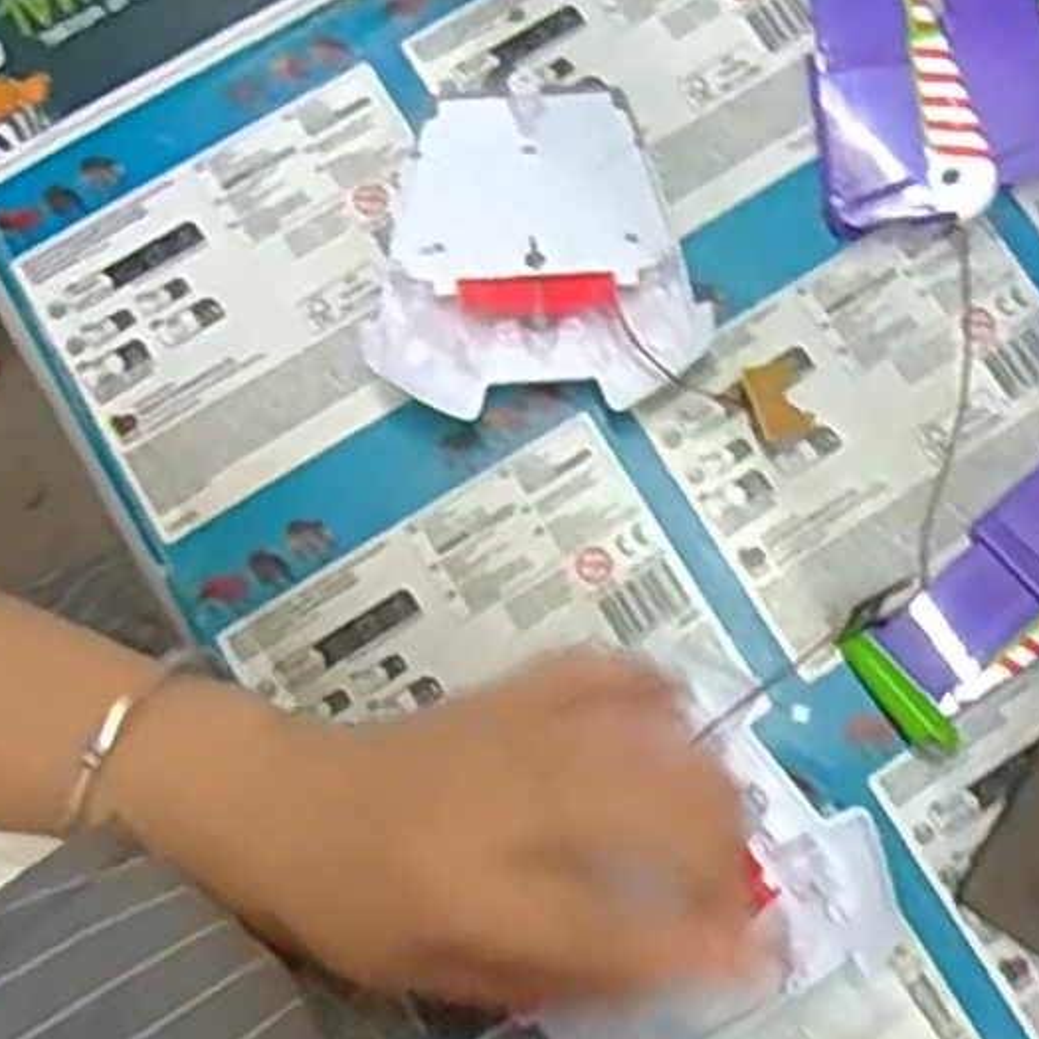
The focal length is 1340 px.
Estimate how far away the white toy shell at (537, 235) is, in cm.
43.2
